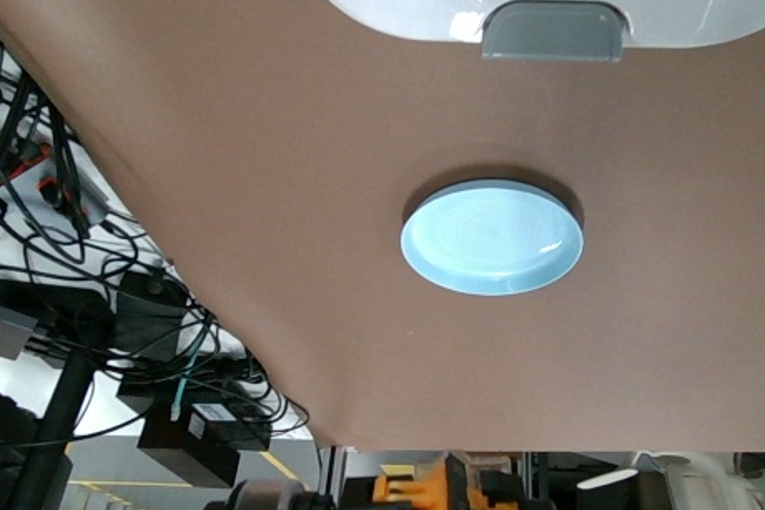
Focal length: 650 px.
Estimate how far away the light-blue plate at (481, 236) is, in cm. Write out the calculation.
Real size ~ 18.6 cm
Opposite edges: (401, 237), (582, 237)
Size in pixels = 582 - 401 = 181 px
Depth = focal length * real size / size in pixels = 650 * 18.6 / 181 = 66.8 cm
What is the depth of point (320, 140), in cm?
58.3
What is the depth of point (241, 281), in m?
0.796
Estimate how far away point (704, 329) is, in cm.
82.4
